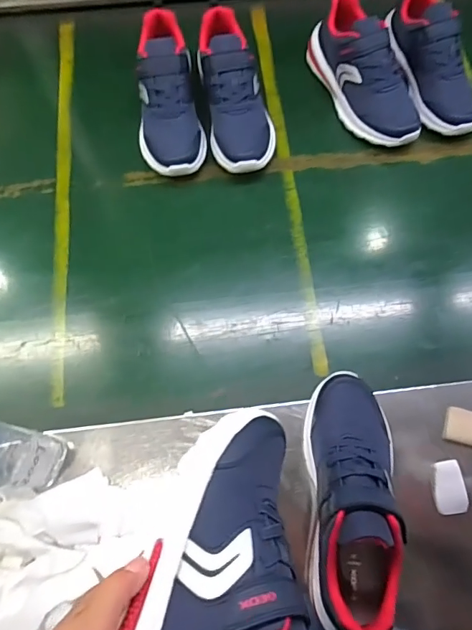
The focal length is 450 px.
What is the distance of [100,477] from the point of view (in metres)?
0.53

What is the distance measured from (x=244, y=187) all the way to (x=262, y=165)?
4.4 centimetres

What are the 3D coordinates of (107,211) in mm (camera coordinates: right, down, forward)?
(-194, -157, 695)

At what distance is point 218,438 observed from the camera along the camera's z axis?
1.204 ft

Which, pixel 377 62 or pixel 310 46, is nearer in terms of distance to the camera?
pixel 377 62

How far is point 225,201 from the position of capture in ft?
2.30

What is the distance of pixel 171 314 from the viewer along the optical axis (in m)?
0.63

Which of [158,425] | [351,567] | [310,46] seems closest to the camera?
[351,567]

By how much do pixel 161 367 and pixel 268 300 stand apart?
17.4cm

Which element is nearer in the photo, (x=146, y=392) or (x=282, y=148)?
(x=146, y=392)

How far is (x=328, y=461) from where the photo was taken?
1.498ft

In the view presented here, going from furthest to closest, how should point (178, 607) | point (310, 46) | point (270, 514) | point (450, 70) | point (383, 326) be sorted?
point (310, 46), point (450, 70), point (383, 326), point (270, 514), point (178, 607)

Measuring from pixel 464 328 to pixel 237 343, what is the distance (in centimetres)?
31.7

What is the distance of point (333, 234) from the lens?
67.3 centimetres

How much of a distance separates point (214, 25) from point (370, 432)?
633mm

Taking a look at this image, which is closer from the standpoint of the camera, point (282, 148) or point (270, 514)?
point (270, 514)

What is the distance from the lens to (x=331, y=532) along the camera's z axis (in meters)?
0.41

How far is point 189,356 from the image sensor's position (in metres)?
0.61

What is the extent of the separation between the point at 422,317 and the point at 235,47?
0.48 meters

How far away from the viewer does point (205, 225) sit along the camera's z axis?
0.69m

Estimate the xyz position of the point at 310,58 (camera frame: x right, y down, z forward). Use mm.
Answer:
(128, -441, 777)

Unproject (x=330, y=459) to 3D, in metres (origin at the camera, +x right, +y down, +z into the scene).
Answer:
(0.096, 0.148, 0.456)

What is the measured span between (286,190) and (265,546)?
0.52 m
